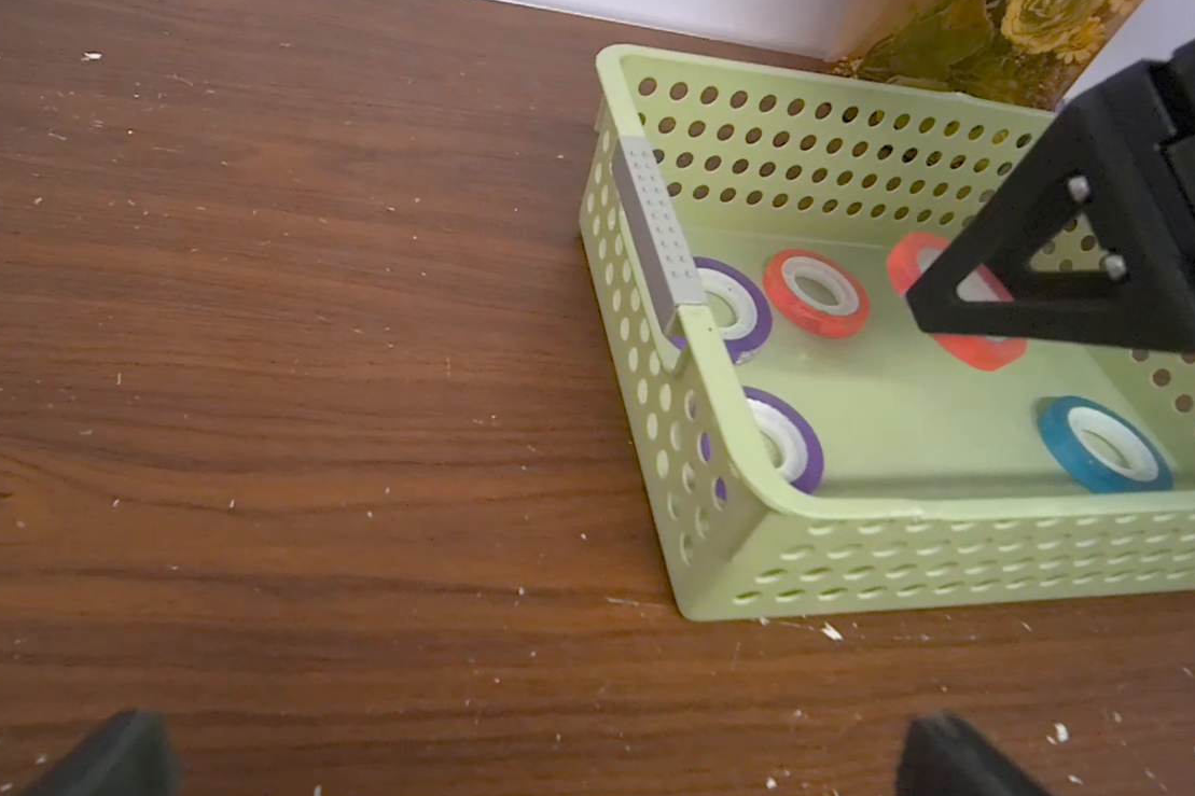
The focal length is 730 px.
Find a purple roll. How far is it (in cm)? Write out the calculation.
Location: (727, 282)
Edge pixels: (724, 263), (757, 352)
Size in the image = sqrt((757 - 724)^2 + (352 - 263)^2) = 95 px
Physical size ≈ 4.6 cm
Depth = focal length * physical size / size in the image = 730 * 4.6 / 95 = 35.3 cm
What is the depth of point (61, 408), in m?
0.241
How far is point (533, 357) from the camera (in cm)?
30.0
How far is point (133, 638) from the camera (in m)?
0.200
